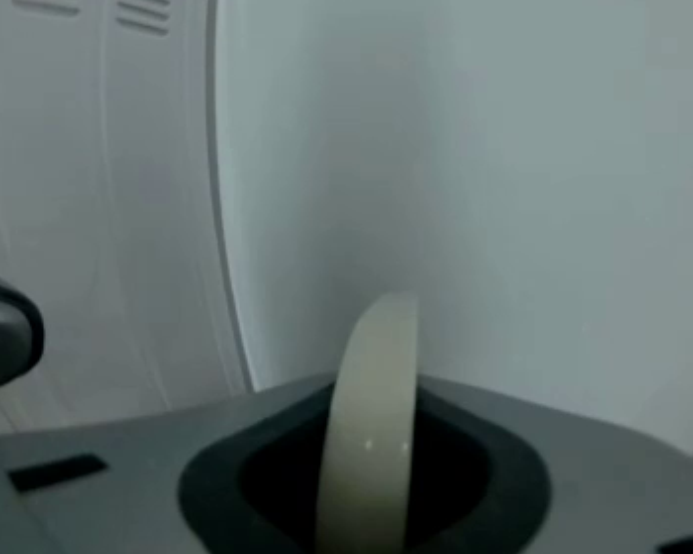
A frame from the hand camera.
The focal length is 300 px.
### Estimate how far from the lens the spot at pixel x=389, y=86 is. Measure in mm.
Roughly 203 millimetres

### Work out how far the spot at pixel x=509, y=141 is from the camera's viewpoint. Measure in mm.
Roughly 189 millimetres

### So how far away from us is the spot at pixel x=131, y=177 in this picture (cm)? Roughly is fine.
Roughly 21 centimetres

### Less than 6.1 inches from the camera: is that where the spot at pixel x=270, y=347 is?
No

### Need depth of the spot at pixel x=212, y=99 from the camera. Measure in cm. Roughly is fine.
Roughly 26 centimetres

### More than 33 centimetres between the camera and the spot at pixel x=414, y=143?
No

